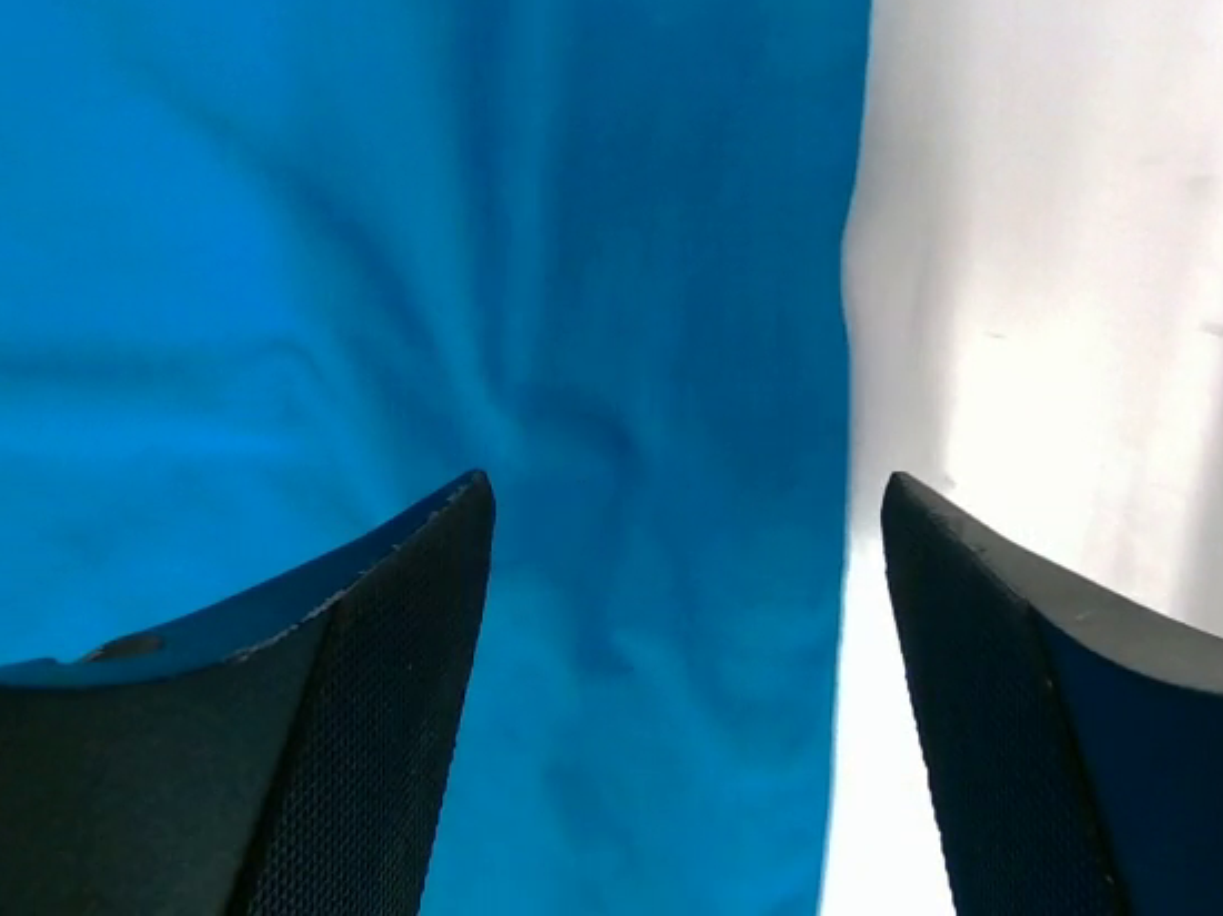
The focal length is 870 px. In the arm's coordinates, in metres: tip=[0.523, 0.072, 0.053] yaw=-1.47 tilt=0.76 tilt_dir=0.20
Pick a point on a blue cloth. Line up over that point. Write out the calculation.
Blue cloth: pixel (403, 170)
Going straight down, the gripper lands at: (704, 453)
Gap right in the image ≈ -0.060 m
Gap up in the image ≈ 0.056 m
Image right, in the arm's axes = (cos(yaw), sin(yaw)) = (cos(-1.47), sin(-1.47)) = (0.101, -0.995)
Image up, in the arm's axes = (-sin(yaw), cos(yaw)) = (0.995, 0.101)
Move = gap right · image right + gap up · image up = -0.060 · (0.101, -0.995) + 0.056 · (0.995, 0.101) = (0.050, 0.065) m
Target = tip + move = (0.523, 0.072) + (0.050, 0.065) = (0.573, 0.137) m
Length of the move = √(0.050² + 0.065²) = 0.082 m
Lined up to begin with (within 0.02 m)? 0.082 ≥ 0.02, so no
